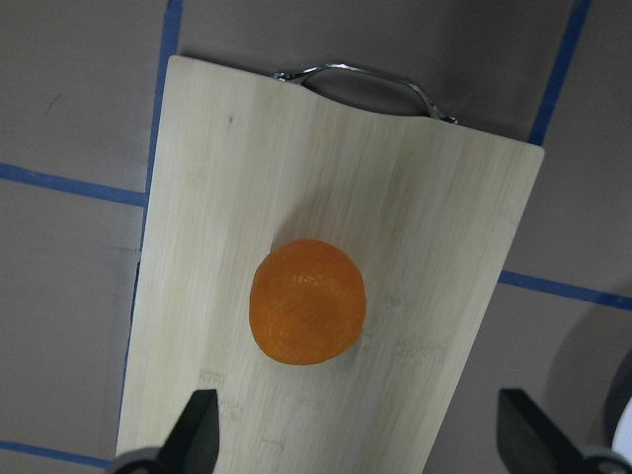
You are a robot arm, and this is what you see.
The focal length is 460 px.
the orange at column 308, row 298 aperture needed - 7 cm
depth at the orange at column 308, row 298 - 25 cm
